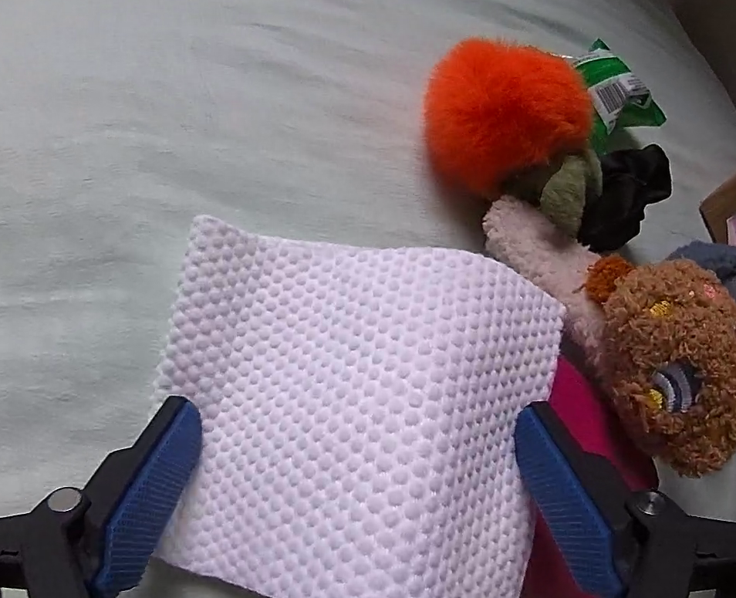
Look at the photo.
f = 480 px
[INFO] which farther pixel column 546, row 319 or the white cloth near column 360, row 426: pixel column 546, row 319
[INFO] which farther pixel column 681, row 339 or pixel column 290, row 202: pixel column 290, row 202
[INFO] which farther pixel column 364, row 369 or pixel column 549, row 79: pixel column 549, row 79
